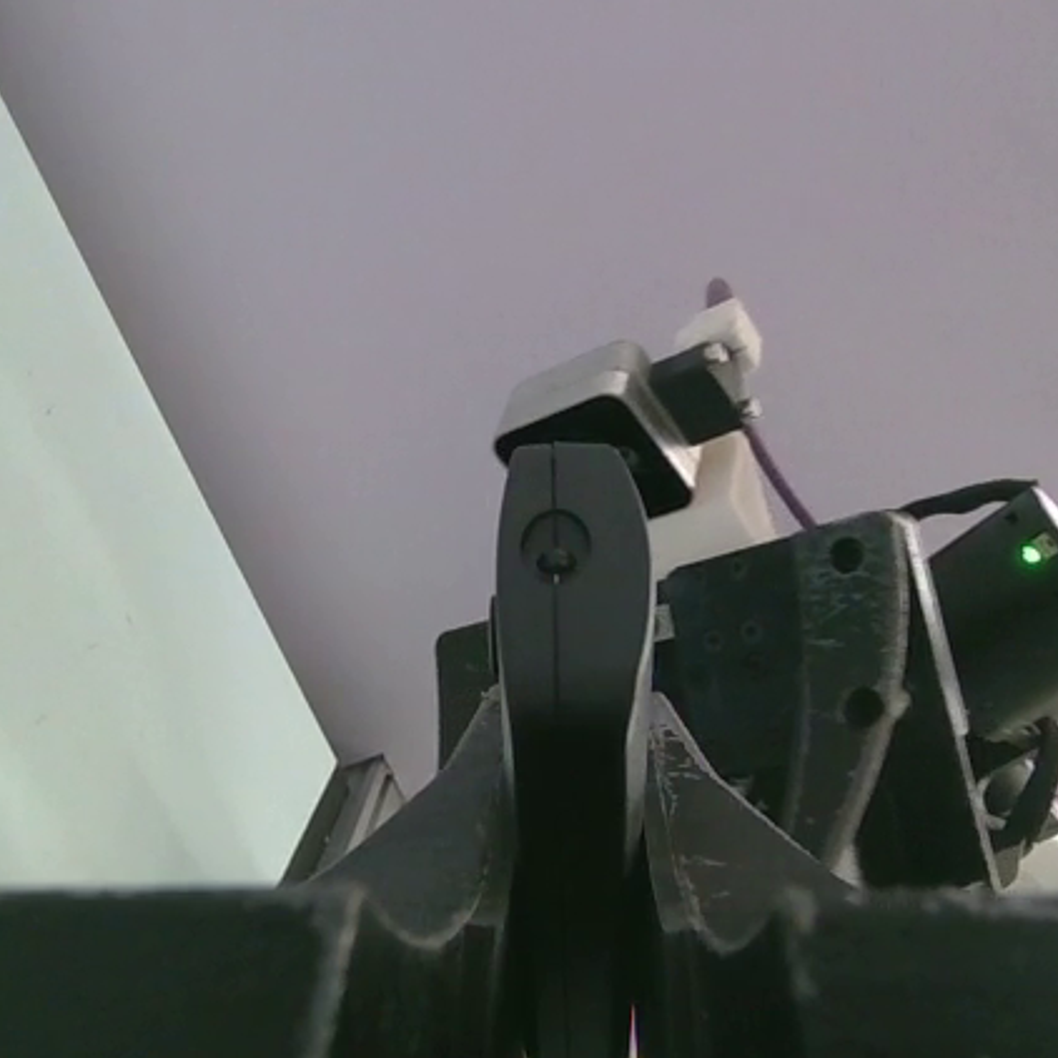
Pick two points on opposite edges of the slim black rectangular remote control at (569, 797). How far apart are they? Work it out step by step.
Real size ≈ 1.2 cm
Edges: (515, 797), (640, 797)
Apparent size = 640 - 515 = 125 px
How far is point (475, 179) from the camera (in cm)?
68.1
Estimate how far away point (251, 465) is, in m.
0.727
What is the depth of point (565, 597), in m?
0.085
